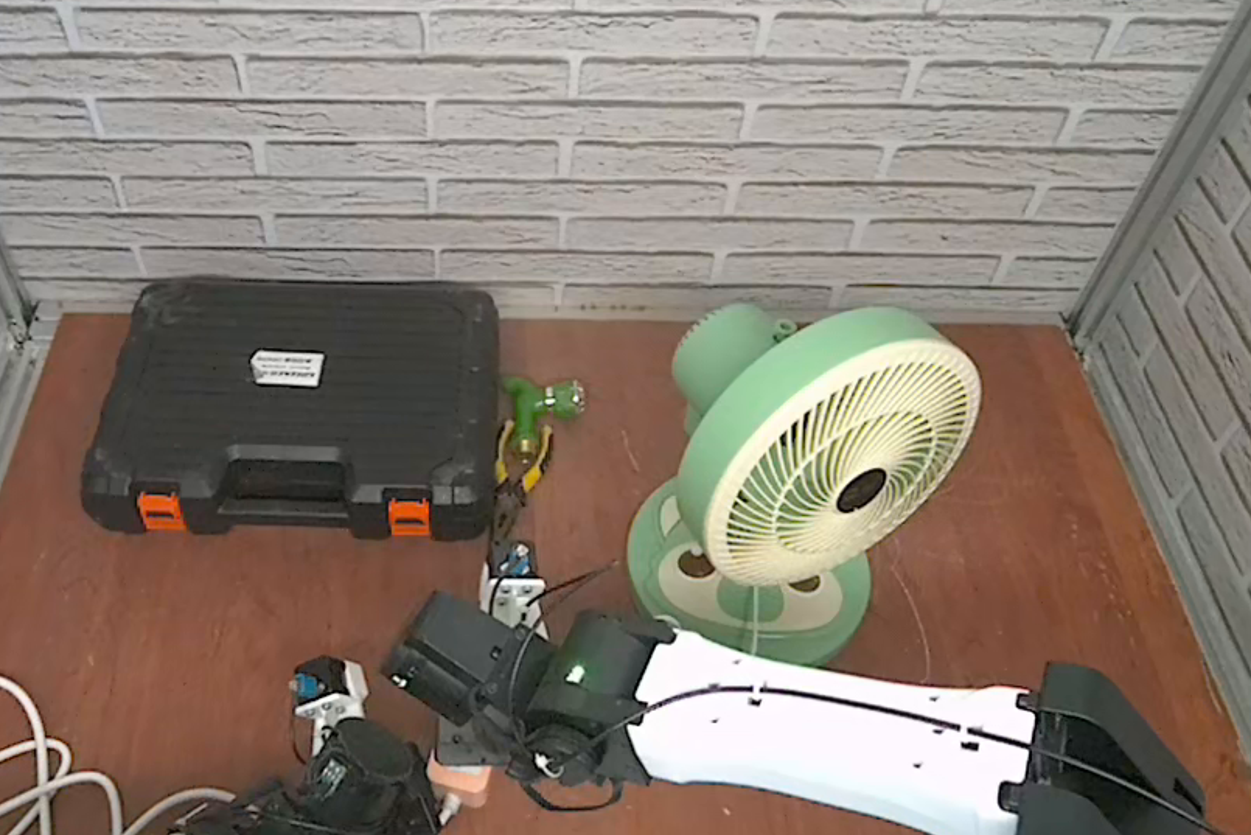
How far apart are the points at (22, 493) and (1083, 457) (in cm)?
104.1
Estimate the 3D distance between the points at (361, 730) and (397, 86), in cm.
60.6
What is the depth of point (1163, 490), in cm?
114.4
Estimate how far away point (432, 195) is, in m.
1.150
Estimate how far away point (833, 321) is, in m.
0.778
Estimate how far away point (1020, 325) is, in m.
1.241
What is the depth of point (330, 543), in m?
1.044
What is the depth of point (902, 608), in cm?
100.7
